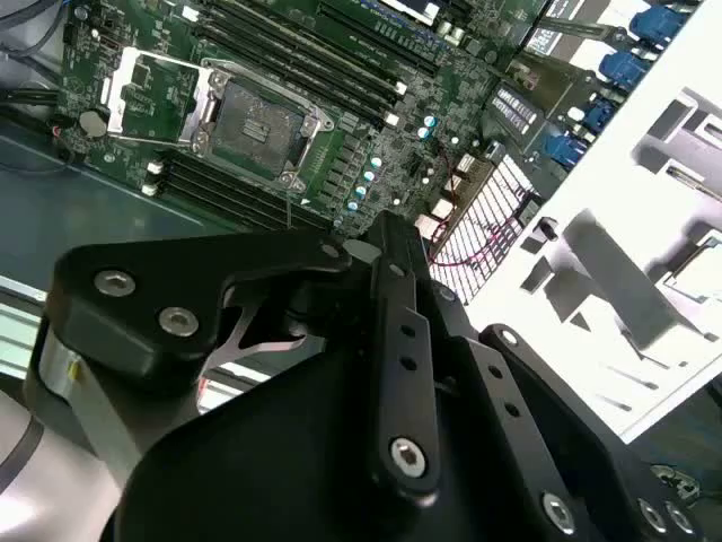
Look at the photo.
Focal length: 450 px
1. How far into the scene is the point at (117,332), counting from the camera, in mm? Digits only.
69
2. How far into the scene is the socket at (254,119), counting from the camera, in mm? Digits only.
332
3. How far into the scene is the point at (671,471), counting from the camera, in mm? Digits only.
1843
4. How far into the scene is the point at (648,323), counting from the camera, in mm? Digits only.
284
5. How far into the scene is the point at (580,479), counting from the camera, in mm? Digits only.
91
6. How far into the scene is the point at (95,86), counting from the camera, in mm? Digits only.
328
